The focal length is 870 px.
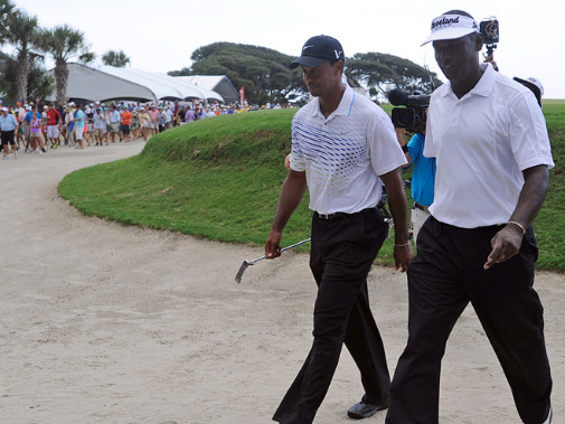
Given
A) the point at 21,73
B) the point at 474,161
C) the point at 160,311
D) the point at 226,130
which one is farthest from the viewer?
the point at 21,73

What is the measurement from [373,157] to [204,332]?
138 inches

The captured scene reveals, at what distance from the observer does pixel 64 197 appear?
15334mm

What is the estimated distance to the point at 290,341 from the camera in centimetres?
724

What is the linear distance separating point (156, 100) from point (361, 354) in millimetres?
49227

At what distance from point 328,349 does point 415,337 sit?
0.60 metres

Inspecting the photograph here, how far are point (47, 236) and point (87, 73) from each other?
4247cm

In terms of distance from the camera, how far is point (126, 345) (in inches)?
283

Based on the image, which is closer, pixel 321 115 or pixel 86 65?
pixel 321 115

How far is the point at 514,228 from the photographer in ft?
12.1

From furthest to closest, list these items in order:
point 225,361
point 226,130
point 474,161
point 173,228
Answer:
1. point 226,130
2. point 173,228
3. point 225,361
4. point 474,161

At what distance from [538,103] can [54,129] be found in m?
26.6

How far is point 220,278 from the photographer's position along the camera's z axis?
9.88m

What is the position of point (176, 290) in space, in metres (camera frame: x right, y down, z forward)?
(-1.15, 0.85, 9.42)

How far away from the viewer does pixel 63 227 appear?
12979 millimetres

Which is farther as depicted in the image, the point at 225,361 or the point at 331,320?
the point at 225,361

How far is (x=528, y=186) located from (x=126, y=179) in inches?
517

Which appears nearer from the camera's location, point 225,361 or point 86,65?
point 225,361

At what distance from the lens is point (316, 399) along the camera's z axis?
4.35m

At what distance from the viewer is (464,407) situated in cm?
532

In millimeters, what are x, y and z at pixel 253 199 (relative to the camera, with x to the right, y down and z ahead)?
(-431, -181, 12912)

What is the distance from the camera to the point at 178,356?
6.78 m

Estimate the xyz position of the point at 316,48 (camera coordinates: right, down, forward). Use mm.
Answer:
(170, -834, 4504)
